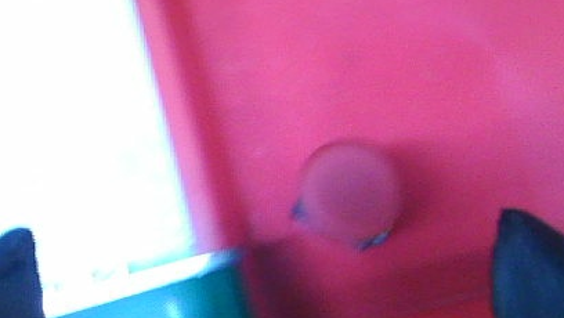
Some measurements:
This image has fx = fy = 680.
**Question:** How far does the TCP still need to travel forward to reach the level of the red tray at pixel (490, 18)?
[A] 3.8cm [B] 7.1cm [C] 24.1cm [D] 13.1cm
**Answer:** C

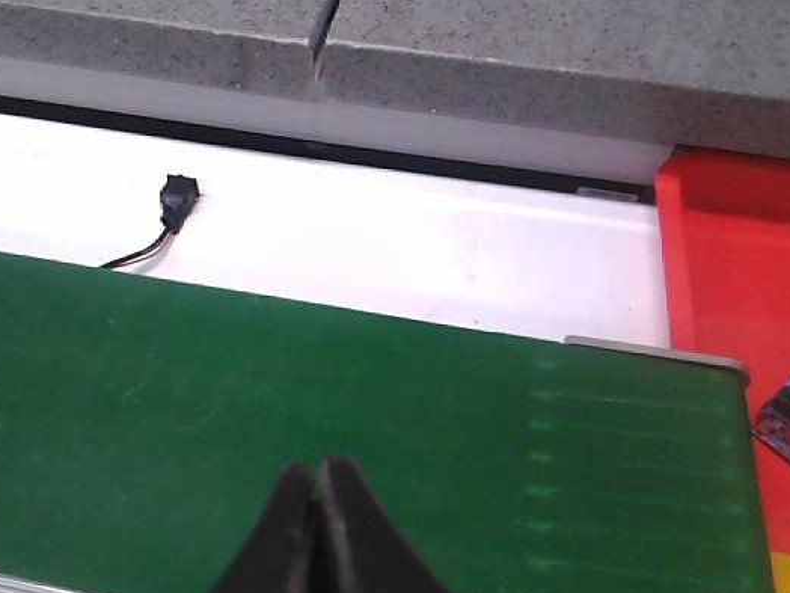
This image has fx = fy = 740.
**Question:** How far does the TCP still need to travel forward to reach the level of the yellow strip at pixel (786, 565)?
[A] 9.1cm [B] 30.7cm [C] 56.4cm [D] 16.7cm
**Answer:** D

